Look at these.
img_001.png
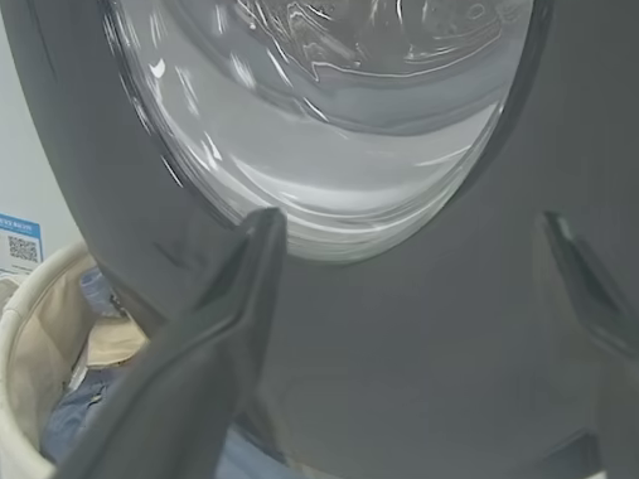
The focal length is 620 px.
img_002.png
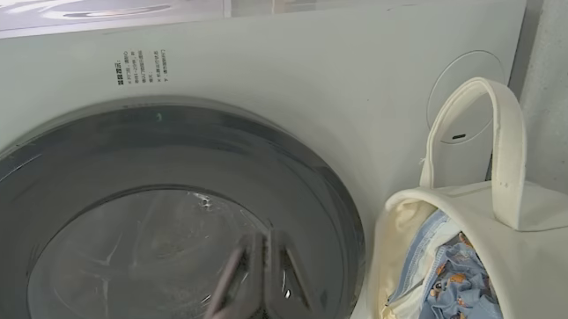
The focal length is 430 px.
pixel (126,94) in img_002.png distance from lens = 15.7 inches
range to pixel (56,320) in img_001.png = 19.2 inches
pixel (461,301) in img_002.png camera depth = 16.9 inches
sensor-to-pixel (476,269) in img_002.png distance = 18.0 inches
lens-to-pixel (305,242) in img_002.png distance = 19.3 inches
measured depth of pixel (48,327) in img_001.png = 18.9 inches
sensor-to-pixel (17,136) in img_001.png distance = 21.5 inches
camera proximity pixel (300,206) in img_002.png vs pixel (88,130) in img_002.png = pixel (88,130) in img_002.png
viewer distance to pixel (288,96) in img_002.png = 17.7 inches
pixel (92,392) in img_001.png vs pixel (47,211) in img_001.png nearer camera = pixel (92,392) in img_001.png
